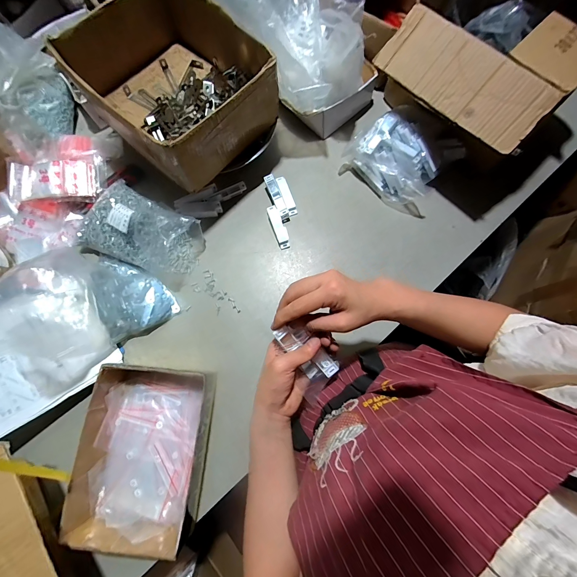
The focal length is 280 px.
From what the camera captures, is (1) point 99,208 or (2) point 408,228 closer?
(1) point 99,208

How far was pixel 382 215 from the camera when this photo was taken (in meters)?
0.590

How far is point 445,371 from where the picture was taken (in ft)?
0.943

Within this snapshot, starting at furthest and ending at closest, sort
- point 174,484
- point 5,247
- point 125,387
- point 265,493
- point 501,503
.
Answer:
point 5,247
point 125,387
point 174,484
point 265,493
point 501,503

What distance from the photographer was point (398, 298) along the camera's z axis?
360 mm

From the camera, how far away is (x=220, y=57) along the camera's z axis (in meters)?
0.567

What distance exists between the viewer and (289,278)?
56.2cm

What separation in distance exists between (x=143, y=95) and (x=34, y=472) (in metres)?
0.663

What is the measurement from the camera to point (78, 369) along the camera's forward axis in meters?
0.494

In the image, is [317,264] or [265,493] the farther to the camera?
[317,264]

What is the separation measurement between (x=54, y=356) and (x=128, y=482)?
0.827ft

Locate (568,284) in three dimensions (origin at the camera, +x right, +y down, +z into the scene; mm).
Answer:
(617, -8, 616)

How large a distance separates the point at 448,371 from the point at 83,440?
1.708 feet

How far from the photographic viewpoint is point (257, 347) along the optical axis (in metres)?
0.529

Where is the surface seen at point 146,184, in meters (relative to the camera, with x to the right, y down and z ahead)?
(-0.319, -0.234, 0.630)

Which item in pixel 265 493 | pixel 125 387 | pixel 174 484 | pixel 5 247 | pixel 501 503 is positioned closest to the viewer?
pixel 501 503

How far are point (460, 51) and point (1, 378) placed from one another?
0.930 meters

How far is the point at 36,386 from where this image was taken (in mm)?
476

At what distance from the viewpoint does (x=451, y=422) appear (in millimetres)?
217

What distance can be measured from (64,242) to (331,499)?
662mm

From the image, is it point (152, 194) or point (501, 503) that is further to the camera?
point (152, 194)

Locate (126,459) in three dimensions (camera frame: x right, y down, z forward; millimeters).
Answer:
(-267, 281, 460)

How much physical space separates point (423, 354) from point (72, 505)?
538 millimetres
